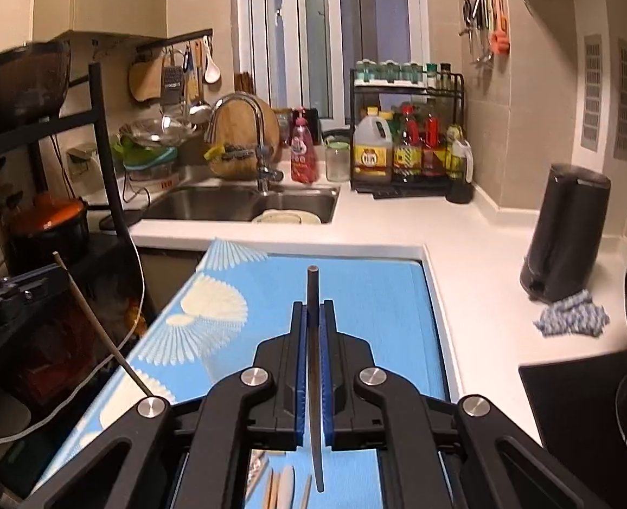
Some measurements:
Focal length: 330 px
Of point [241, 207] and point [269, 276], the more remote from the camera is point [241, 207].
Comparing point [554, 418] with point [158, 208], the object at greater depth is point [158, 208].
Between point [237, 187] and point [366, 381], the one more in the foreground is point [366, 381].
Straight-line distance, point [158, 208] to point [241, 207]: 31 cm.
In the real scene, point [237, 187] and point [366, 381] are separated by 126 cm, point to point.
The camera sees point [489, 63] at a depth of 73 cm.
